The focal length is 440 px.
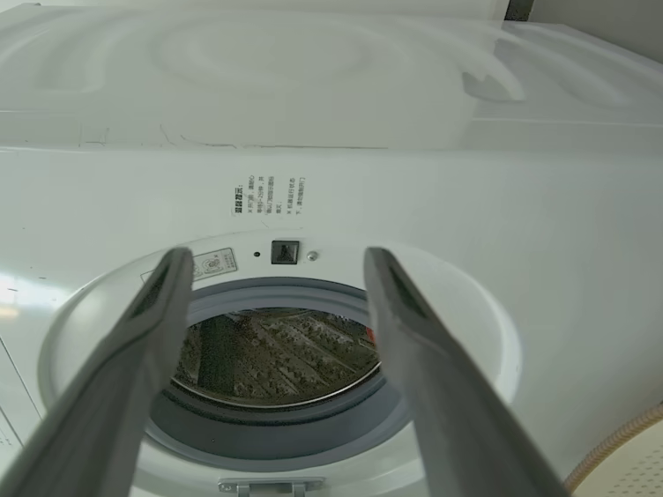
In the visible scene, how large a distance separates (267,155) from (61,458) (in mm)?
235

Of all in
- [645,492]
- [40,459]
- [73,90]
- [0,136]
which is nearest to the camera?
[40,459]

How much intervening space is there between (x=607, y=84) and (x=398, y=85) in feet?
0.771

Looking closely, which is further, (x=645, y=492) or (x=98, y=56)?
(x=645, y=492)

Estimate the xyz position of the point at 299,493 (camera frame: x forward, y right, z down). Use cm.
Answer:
(60.0, -4.5, 33.6)

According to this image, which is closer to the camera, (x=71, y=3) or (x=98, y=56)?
(x=98, y=56)

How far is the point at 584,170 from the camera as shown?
0.324m

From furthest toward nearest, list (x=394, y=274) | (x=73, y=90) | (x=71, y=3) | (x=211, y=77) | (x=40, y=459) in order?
(x=71, y=3), (x=211, y=77), (x=73, y=90), (x=394, y=274), (x=40, y=459)

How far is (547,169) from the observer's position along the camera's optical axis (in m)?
0.318

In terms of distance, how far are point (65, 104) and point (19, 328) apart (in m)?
0.193

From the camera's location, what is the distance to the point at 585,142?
332 millimetres

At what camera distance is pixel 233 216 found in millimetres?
299

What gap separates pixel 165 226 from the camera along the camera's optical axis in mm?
296

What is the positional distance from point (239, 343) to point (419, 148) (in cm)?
64.1

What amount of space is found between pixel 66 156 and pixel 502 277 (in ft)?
1.106

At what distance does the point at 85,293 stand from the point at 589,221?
39.9cm

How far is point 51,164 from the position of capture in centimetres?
25.5

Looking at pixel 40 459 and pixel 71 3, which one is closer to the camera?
pixel 40 459

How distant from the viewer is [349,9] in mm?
785

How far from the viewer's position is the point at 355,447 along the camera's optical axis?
56.8 cm

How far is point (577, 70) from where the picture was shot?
0.516 meters

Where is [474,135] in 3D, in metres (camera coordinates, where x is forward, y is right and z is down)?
(0.323, 0.101, -0.081)

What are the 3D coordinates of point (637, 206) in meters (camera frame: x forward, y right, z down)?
(0.353, 0.228, -0.032)
